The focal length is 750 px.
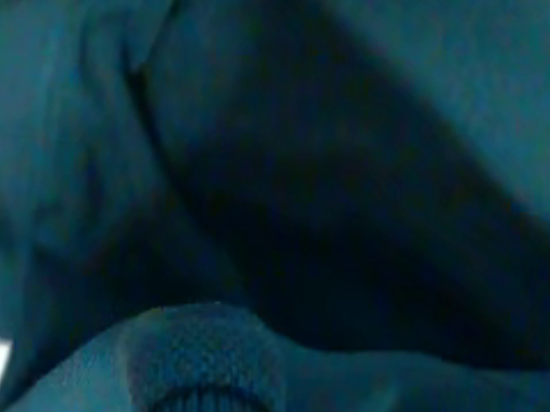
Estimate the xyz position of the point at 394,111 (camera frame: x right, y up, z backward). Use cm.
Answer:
(4.3, 3.4, -27.4)

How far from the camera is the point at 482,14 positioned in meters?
0.274

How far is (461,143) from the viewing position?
27.5cm

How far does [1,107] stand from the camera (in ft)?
0.887

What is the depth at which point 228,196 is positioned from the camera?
0.272 metres

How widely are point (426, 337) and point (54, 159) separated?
0.151 metres

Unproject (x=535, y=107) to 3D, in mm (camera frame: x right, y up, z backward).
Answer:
(94, 36, -276)

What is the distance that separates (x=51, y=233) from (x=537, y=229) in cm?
17.7

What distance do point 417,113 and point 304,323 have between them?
0.086 metres

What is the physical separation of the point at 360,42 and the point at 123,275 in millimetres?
120

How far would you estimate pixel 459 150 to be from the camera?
0.902 ft

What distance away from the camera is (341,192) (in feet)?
0.898

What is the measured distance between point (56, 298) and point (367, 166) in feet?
0.401

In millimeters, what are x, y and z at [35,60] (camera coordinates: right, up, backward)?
(-89, 54, -269)

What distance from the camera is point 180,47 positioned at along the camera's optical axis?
10.73 inches

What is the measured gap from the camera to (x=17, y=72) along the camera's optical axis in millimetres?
270

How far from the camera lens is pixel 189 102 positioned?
0.894 ft

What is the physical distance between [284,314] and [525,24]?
0.137 metres
